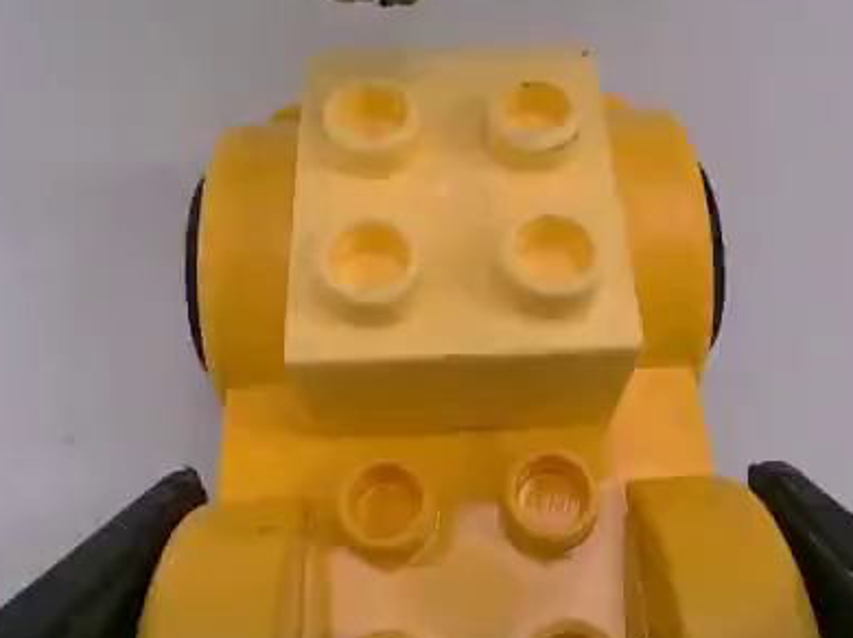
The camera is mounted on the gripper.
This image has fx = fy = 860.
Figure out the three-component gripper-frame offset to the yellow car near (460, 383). 0.1 inches to the left, 0.9 inches up and 0.2 inches back
